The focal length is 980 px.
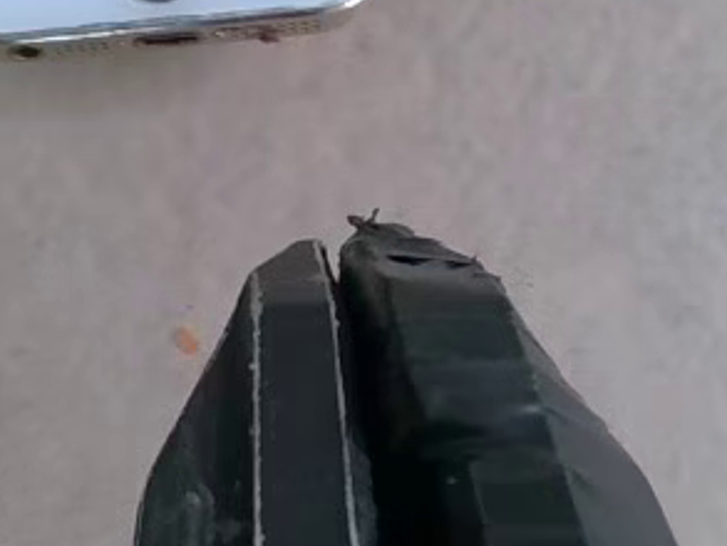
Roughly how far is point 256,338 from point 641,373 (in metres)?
0.075

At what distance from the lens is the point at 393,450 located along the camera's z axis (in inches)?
2.66

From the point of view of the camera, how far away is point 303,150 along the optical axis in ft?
0.440

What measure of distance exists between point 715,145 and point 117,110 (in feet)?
0.271

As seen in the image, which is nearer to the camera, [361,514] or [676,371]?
[361,514]

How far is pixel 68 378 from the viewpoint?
0.126 metres

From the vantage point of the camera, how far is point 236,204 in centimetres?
13.2

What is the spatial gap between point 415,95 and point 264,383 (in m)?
0.076

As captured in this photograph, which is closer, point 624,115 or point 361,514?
point 361,514

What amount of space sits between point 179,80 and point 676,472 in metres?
0.083

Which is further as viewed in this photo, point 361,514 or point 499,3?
point 499,3

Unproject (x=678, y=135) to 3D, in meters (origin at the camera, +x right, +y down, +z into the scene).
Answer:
(0.043, -0.019, 0.139)

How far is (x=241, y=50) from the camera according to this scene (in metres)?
0.135

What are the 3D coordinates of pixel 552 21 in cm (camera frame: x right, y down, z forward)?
(2.6, -3.6, 14.0)

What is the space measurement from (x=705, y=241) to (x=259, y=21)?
0.067 metres

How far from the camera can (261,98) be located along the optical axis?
5.30 inches

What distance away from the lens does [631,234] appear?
13.7 cm

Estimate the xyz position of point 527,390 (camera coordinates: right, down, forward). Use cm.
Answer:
(1.1, 0.8, 6.9)

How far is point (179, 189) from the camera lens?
13.1 centimetres

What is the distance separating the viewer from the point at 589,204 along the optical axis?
13.7 cm
